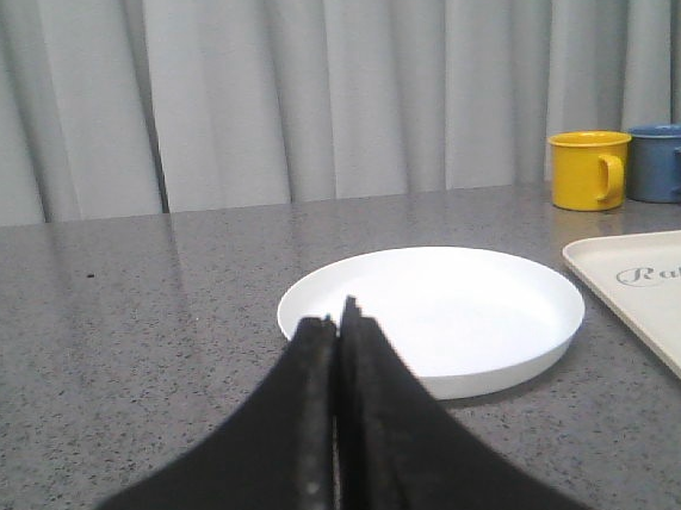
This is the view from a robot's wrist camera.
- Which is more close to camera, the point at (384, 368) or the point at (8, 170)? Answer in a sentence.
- When the point at (384, 368) and the point at (8, 170) are compared by distance to the camera, the closer is the point at (384, 368).
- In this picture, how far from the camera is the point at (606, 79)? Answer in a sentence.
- From the look of it, the point at (606, 79) is 67.7cm from the camera.
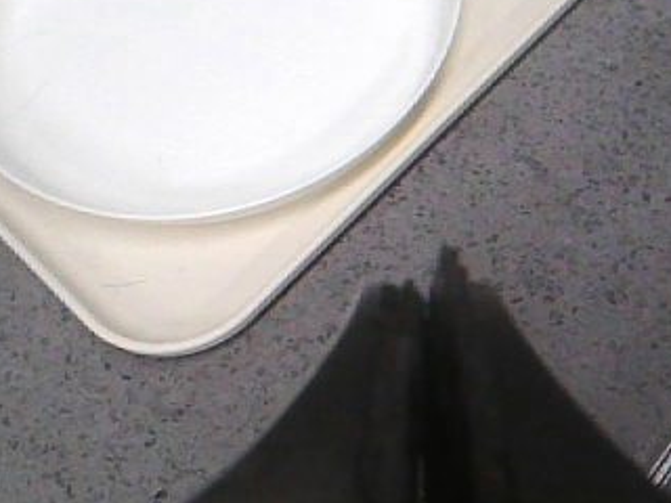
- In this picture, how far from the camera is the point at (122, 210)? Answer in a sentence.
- From the look of it, the point at (122, 210) is 34.0cm from the camera.
